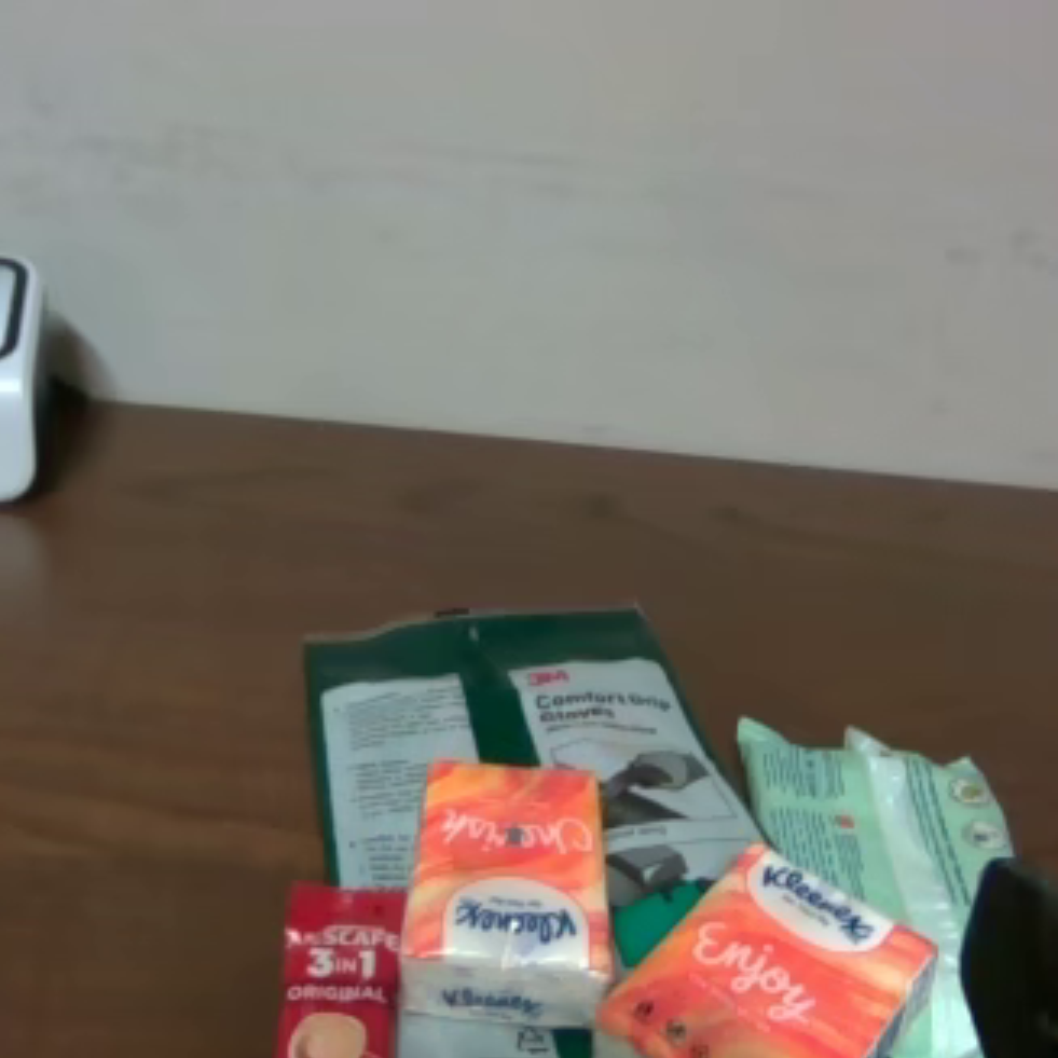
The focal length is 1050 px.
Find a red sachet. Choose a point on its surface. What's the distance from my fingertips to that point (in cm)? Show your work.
Where the fingertips would meet: at (415, 963), depth: about 9.5 cm
Red sachet: at (338, 1033), depth: about 25.5 cm
Forward = object depth - fingertip depth = 25.5 - 9.5 = 16.0 cm
Right of the fingertips: about -1.9 cm
Down from the fingertips: about 7.6 cm
Distance = sqrt(forward^2 + right^2 + down^2) = sqrt(16.0^2 + (-1.9)^2 + 7.6^2) = 17.8 cm
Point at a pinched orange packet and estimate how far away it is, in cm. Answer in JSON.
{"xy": [755, 1017], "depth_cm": 23.7}
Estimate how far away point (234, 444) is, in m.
0.582
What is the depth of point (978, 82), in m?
0.516
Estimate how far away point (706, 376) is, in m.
0.599
